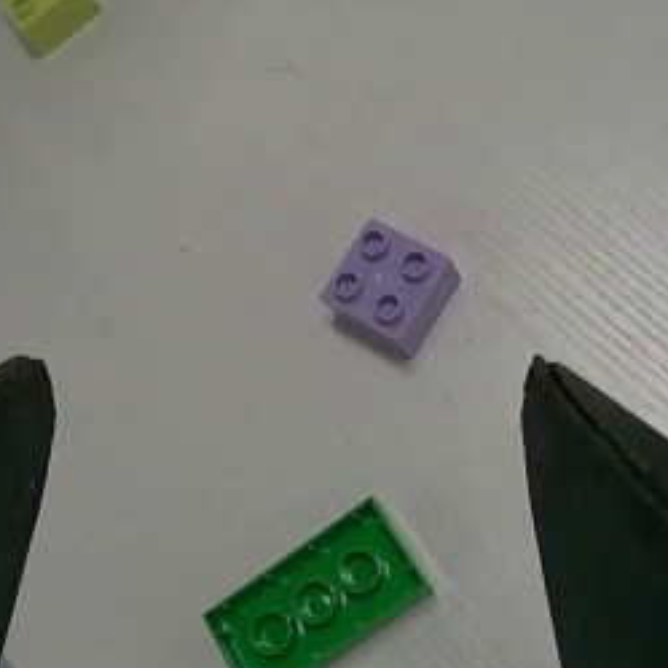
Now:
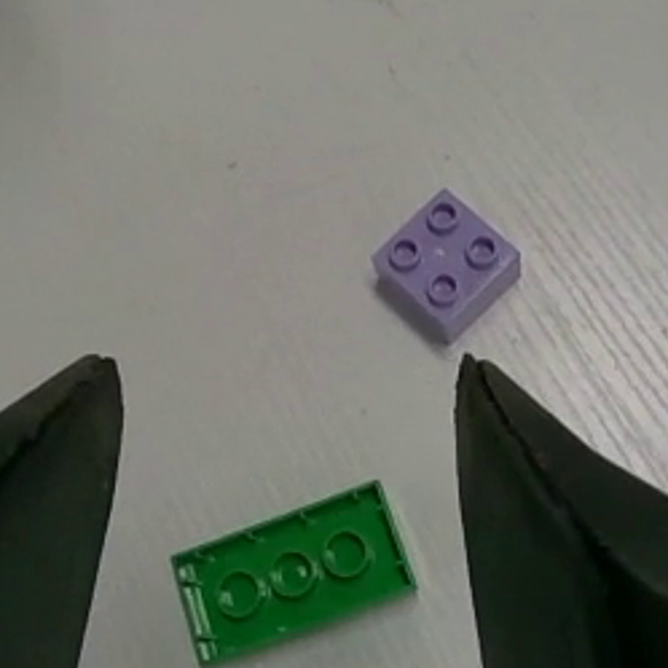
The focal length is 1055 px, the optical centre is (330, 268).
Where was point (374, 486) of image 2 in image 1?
[370, 503]
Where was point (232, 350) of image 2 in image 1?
[219, 414]
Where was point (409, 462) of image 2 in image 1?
[400, 475]
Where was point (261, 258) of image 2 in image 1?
[227, 325]
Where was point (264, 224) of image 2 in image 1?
[223, 293]
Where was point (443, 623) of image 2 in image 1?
[466, 615]
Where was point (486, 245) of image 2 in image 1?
[418, 259]
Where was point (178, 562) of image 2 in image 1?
[211, 617]
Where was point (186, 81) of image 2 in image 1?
[127, 185]
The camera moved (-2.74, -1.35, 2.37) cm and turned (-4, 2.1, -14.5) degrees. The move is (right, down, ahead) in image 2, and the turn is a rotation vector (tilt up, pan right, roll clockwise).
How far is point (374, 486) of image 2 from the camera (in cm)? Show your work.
Same point in image 1: (370, 503)
Lens distortion: small
Without the rotation = (370, 503) rotated by (4, -2.1, 14.5) degrees = (281, 425)
Disparity in x = 281 - 374 = -93 px
Pixels from centre = 281 - 330 = -49 px
Depth = (focal length · move right - pixels from centre · move ahead) / disparity = (1055 · (-2.74) - (-49) · 2.37) / (-93) = (-2890.7 - (-116.13)) / (-93) = -2774.57 / (-93) = 29.8 cm
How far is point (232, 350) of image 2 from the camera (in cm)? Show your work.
Same point in image 1: (219, 414)
Lens distortion: small
Without the rotation = (219, 414) rotated by (4, -2.1, 14.5) degrees = (157, 304)
Disparity in x = 157 - 232 = -75 px
Pixels from centre = 157 - 330 = -173 px
Depth = (focal length · move right - pixels from centre · move ahead) / disparity = (1055 · (-2.74) - (-173) · 2.37) / (-75) = (-2890.7 - (-410.01)) / (-75) = -2480.69 / (-75) = 33.1 cm
